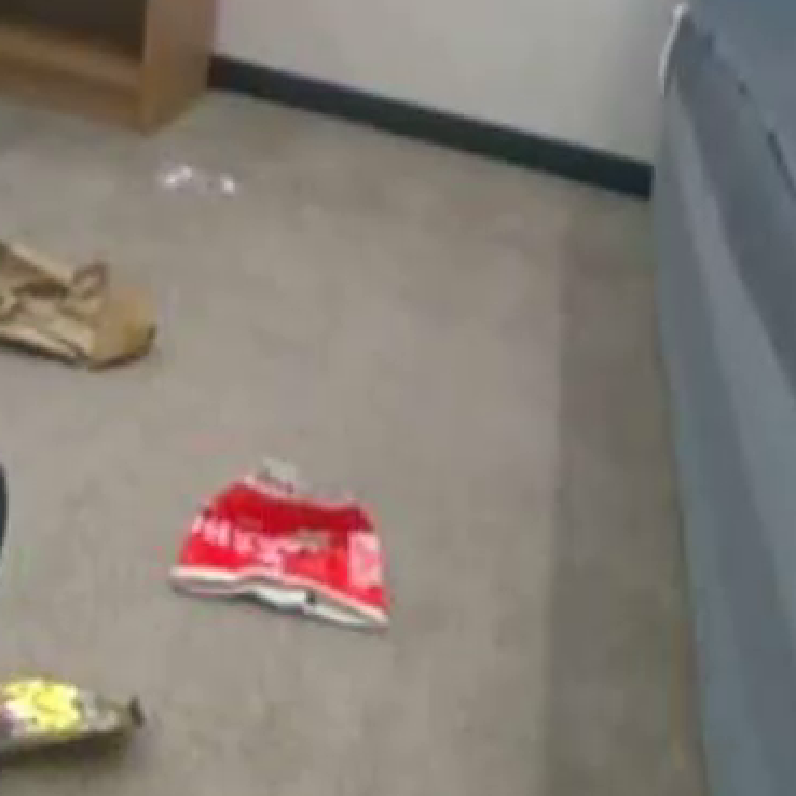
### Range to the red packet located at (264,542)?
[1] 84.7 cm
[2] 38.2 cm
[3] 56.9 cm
1

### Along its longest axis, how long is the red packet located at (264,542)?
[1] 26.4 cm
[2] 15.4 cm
2

